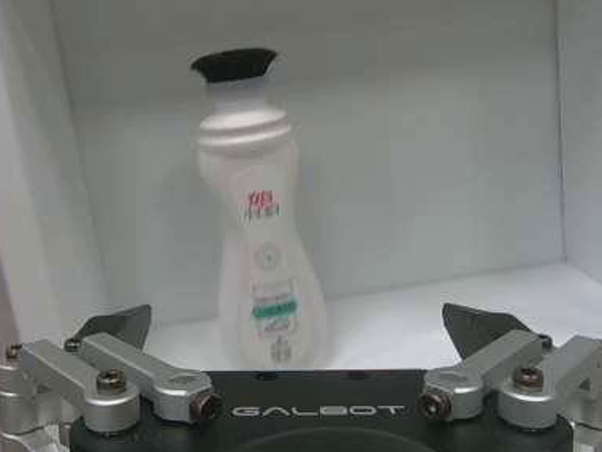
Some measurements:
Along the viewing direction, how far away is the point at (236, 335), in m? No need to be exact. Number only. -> 0.29
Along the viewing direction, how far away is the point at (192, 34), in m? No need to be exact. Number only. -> 0.33
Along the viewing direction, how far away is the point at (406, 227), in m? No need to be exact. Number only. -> 0.37
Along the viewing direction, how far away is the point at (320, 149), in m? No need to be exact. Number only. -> 0.36
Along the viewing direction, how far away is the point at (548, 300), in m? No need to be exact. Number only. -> 0.34
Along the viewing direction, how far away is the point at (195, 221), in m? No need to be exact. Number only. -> 0.36
